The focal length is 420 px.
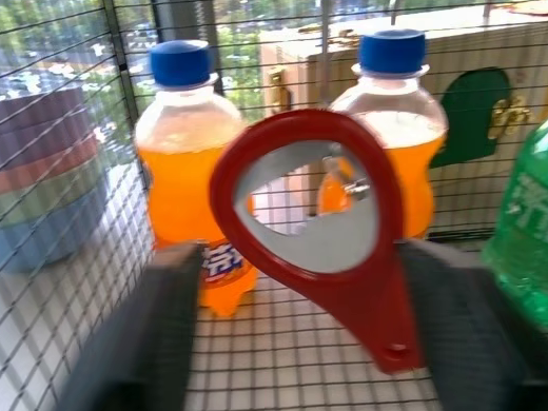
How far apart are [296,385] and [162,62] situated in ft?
0.568

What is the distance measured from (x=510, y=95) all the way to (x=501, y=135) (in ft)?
0.116

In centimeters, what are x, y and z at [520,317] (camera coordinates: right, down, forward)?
(4.0, 1.8, 6.8)

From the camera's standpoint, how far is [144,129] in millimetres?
205

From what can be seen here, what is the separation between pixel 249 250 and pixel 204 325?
153mm

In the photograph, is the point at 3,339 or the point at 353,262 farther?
the point at 3,339

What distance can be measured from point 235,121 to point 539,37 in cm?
28.3

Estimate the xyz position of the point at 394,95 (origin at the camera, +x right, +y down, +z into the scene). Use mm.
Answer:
(55, -51, 194)

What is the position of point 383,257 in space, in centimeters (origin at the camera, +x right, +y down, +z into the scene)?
(2.9, 1.4, 11.2)

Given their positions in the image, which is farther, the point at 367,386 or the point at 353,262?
the point at 367,386

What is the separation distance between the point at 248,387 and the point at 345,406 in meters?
0.050

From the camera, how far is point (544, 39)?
34.4 centimetres

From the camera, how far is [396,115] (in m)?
0.192

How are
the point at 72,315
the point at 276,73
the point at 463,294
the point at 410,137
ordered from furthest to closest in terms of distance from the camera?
the point at 276,73 → the point at 72,315 → the point at 410,137 → the point at 463,294

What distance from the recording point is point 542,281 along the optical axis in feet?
0.726

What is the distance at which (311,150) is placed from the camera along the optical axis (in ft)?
0.341

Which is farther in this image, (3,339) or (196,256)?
(3,339)

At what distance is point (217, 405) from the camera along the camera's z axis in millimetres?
204

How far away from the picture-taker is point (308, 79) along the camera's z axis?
0.308 meters

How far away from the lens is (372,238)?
11.1 cm

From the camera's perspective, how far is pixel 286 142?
0.341 ft

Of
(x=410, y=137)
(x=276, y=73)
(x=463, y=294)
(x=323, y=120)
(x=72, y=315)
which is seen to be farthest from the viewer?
(x=276, y=73)

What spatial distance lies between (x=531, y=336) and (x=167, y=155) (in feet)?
0.557
